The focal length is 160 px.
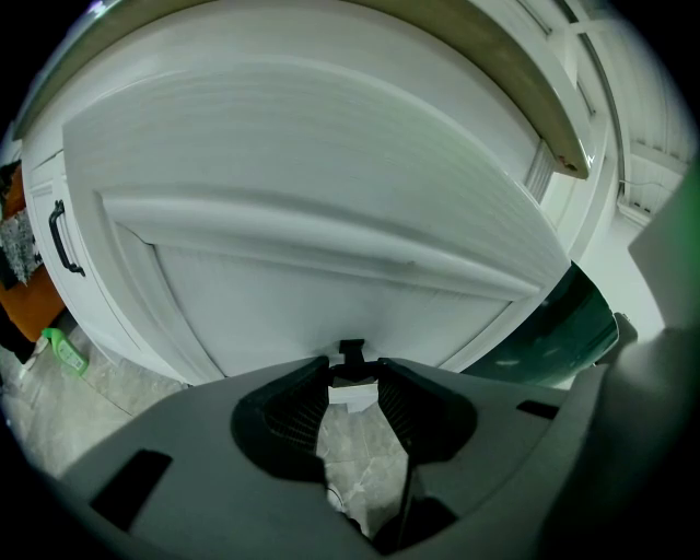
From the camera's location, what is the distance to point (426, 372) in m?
0.069
